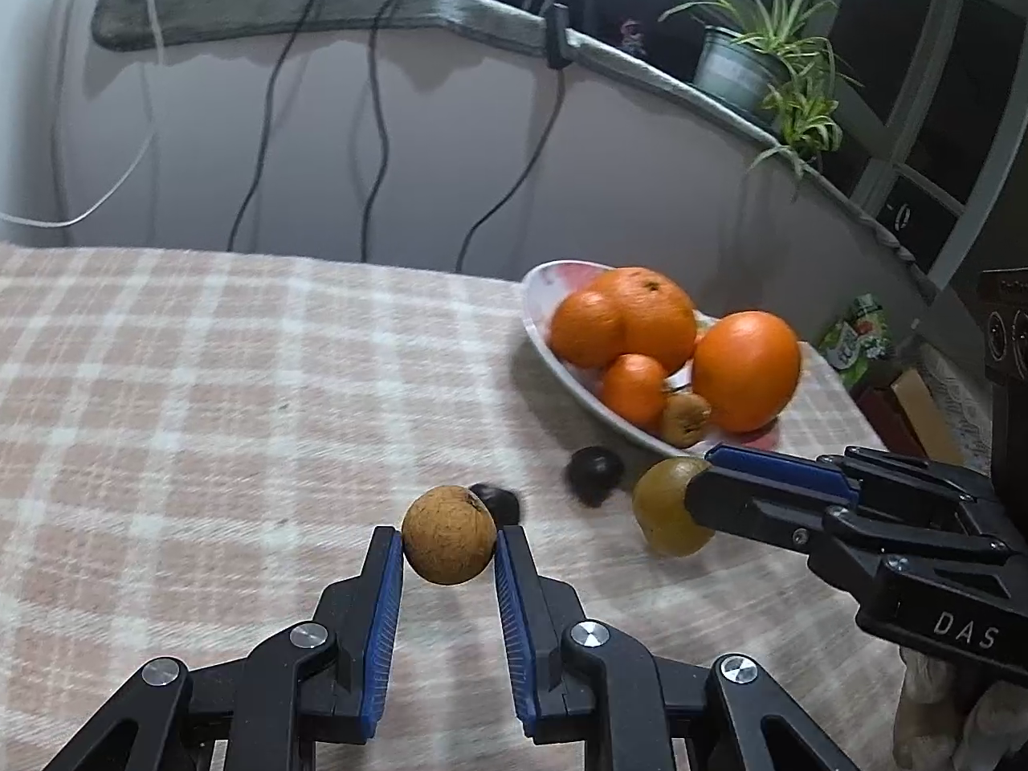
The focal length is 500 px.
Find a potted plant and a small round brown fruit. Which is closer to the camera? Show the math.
Potted plant: pixel (773, 67), depth ≈ 40.2 cm
Small round brown fruit: pixel (447, 534), depth ≈ 11.6 cm
Comparison: 11.6 < 40.2
Closer: small round brown fruit
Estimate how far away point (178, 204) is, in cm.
39.8
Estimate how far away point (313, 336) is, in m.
0.237
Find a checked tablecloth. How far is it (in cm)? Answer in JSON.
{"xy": [138, 404], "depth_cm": 17.9}
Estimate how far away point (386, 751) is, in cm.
11.9
